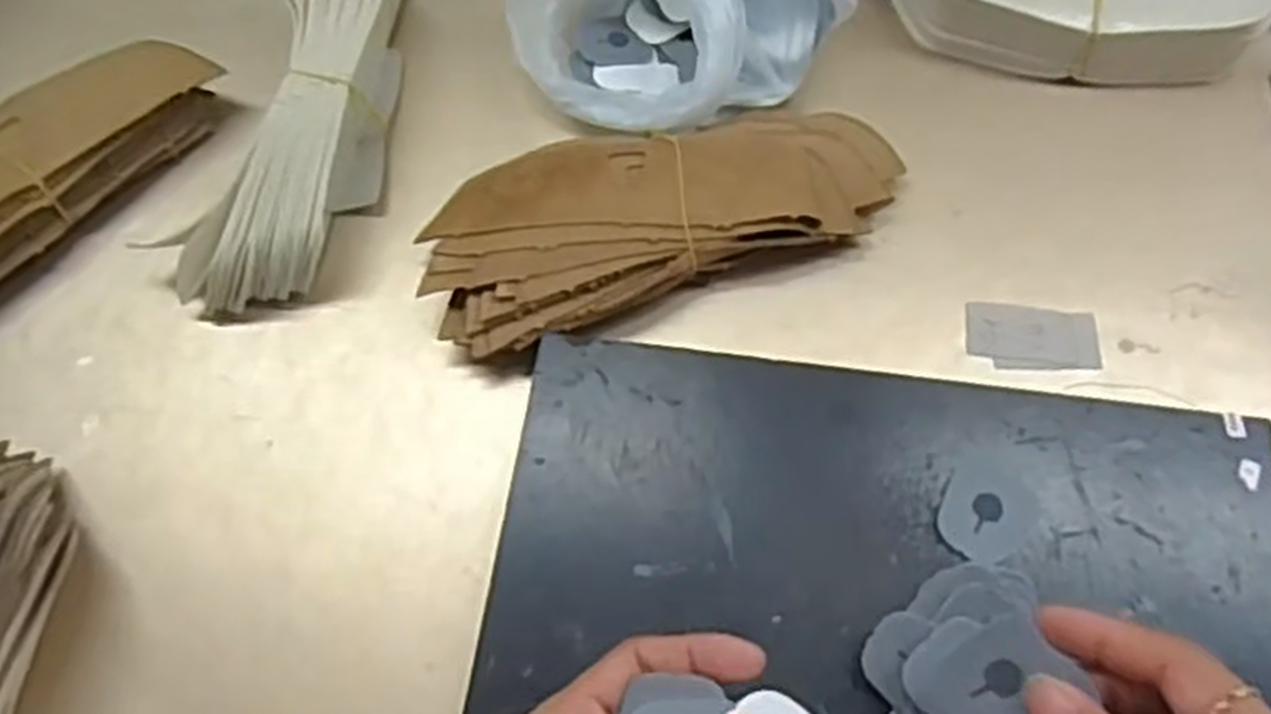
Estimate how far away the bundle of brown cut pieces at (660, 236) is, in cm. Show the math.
Endpoints: (418, 294), (884, 138)
True span ≈ 22.7 cm
Apparent span = √((884 - 418)² + (294 - 138)²) = 491 px
Focal length ≈ 1070 px
Depth = focal length × true span / apparent span = 1070 × 22.7 / 491 = 49.5 cm
